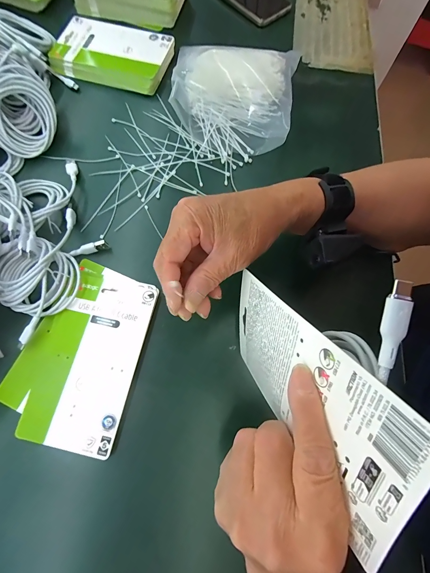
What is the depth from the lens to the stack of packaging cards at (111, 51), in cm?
43.9
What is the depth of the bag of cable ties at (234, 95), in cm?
39.9
